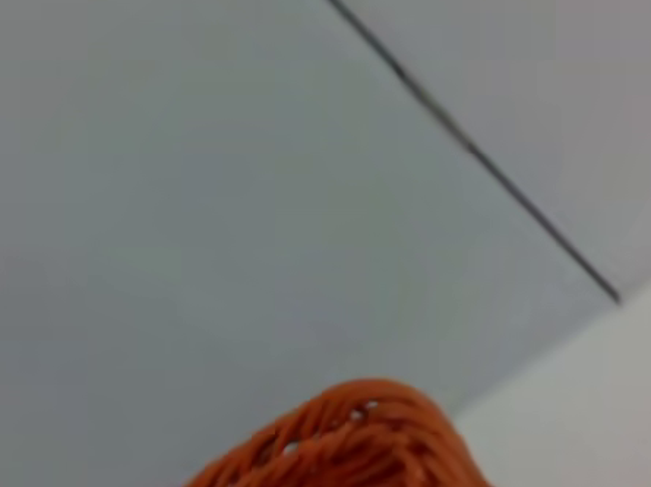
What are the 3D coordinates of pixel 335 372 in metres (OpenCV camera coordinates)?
(0.005, 0.070, 0.483)

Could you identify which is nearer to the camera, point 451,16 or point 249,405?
point 451,16

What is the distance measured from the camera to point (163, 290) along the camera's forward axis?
44.2 centimetres

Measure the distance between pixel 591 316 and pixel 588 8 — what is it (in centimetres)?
17.3

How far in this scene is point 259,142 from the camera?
0.40 metres

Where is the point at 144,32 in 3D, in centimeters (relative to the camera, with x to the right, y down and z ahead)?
(-7.7, -8.9, 37.2)

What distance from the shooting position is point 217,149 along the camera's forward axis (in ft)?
1.32

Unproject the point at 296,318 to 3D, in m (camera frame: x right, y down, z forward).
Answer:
(-0.015, 0.039, 0.461)

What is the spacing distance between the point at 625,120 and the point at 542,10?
7.0 centimetres

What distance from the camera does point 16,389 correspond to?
0.46m

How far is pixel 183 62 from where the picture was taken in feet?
1.25

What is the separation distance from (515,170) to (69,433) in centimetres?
27.4

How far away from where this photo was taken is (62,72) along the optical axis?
0.38 metres

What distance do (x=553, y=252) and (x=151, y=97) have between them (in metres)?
0.21

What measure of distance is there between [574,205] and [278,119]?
0.496 ft

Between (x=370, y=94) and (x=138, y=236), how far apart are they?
0.13 m

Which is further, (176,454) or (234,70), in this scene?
(176,454)

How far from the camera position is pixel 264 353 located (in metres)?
0.47

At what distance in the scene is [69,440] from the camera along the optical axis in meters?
0.48

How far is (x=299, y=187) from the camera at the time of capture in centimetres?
41.8
